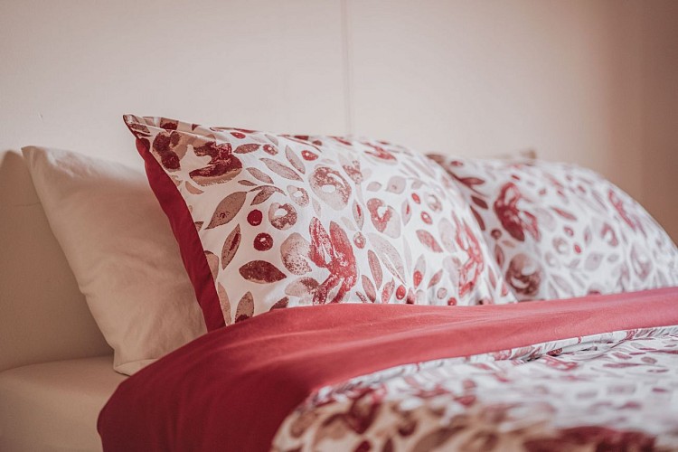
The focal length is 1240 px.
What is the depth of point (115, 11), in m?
2.49
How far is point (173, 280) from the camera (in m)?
2.18
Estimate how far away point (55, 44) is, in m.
2.40
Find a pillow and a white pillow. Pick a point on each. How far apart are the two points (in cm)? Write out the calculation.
Pillow: pixel (312, 221), depth: about 206.9 cm
White pillow: pixel (118, 253), depth: about 218.7 cm
Offset in the image plane: about 34.9 cm
Depth offset = 218.7 - 206.9 = 11.8 cm
Total distance = sqrt(offset in the image plane^2 + depth offset^2) = sqrt(34.9^2 + 11.8^2) = 36.8 cm
